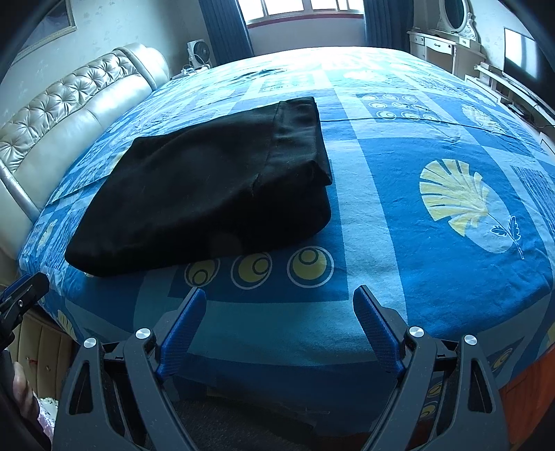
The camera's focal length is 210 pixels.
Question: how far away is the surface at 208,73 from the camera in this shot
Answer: Approximately 40.6 inches.

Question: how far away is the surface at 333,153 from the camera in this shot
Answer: Approximately 9.2 inches.

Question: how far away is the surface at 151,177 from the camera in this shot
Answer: Approximately 7.9 inches.

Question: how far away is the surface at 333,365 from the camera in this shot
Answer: Approximately 4.4 inches.

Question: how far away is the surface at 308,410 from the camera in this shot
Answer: Approximately 4.0 inches.

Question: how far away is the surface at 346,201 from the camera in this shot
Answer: Approximately 7.4 inches.

